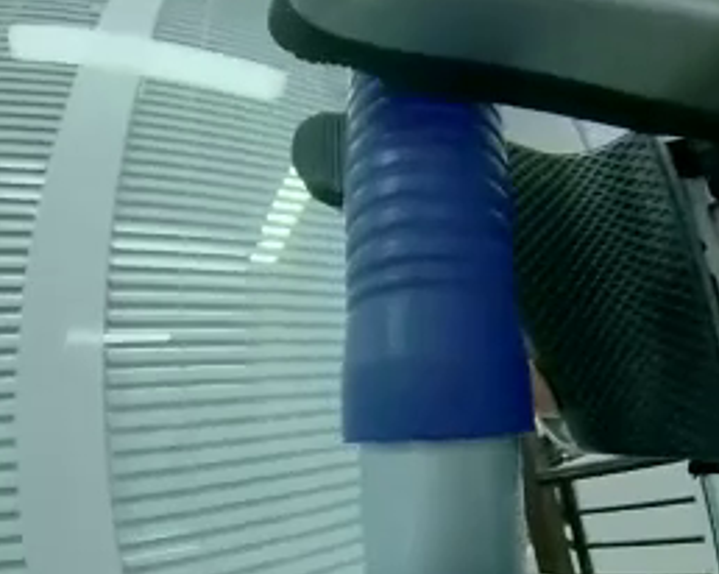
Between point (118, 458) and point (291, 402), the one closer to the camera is point (118, 458).
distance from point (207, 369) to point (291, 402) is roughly 10.6 centimetres
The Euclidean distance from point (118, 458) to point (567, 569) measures 236.9 centimetres.
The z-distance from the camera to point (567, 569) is 177.4 centimetres.
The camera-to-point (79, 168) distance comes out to 51.6 centimetres.
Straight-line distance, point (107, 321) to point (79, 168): 21.5 centimetres.
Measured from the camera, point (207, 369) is 48.0 centimetres away.
